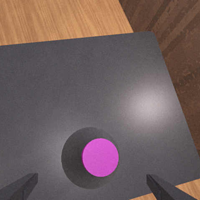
(1) The bottle at column 92, row 157 nearer to the lens than the spot at pixel column 4, row 31? Reply YES or NO.
Solution: YES
(2) How far from the spot at pixel column 158, row 47 is the bottle at column 92, row 157 in mm? A rough figure will do. Just the number.
Solution: 374
(3) Find the distance between the spot at pixel column 1, row 151 and the camera. I need it in mm. A rough figure will do. Just the number.
Solution: 311
(4) Can you tell how far the spot at pixel column 139, row 45 is from the camera in mm? A rough figure will do. Just the number.
Solution: 432
